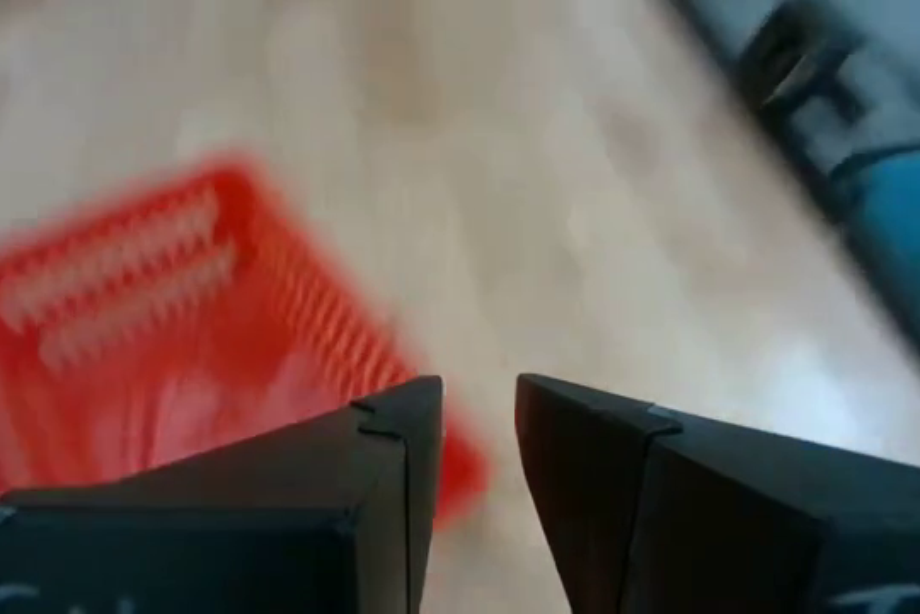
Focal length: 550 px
I need to center on the red basket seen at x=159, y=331. Shift left or right?
(A) left
(B) right
A
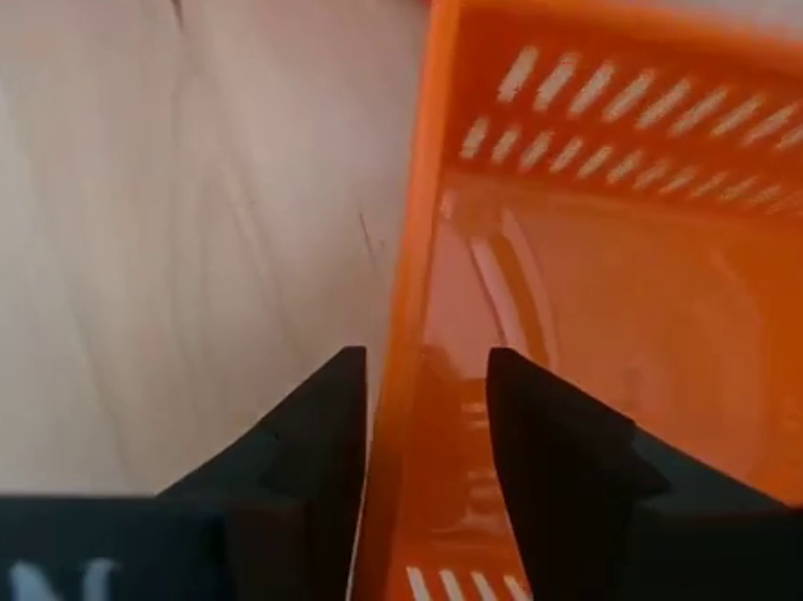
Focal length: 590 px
I need to center on the orange basket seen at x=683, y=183. Shift left or right?
(A) left
(B) right
B
